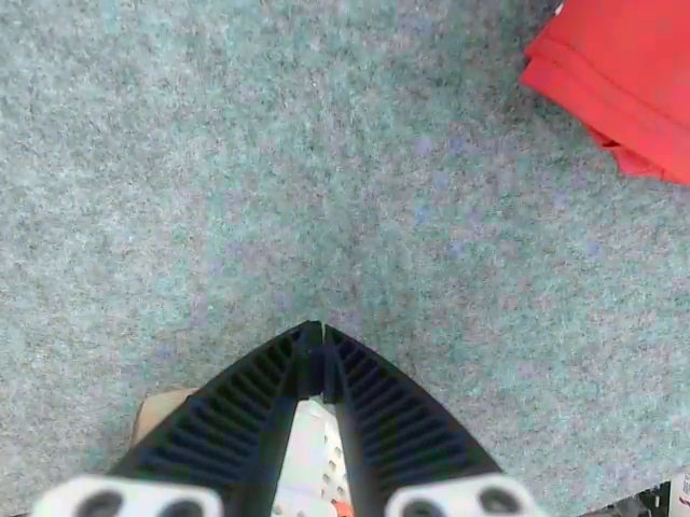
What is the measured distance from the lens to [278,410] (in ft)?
0.342

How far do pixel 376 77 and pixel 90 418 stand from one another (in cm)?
21.7

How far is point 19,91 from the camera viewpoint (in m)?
0.191

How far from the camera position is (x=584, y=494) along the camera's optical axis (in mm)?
259

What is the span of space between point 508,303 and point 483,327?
0.053 feet

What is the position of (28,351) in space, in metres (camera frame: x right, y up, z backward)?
(-0.157, -0.044, -0.233)

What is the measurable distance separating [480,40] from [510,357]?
0.456 feet

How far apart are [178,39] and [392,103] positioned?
0.278ft

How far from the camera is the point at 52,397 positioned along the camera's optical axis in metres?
0.243

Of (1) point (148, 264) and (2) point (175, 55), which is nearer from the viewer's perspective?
(2) point (175, 55)

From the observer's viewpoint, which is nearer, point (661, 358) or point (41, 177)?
point (41, 177)

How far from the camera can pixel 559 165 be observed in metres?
0.201

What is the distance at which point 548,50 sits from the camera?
16.4 cm

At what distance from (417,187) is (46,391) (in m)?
0.207

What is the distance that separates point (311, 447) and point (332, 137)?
0.143 m

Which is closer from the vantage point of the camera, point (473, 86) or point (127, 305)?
point (473, 86)

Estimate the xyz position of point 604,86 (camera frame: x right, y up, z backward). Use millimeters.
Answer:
(84, 58, -165)

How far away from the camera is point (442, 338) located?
0.226 meters

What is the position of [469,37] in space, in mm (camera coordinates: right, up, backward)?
(43, 84, -184)

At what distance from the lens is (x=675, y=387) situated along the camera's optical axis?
0.238 metres

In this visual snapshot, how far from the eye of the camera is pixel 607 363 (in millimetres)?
232
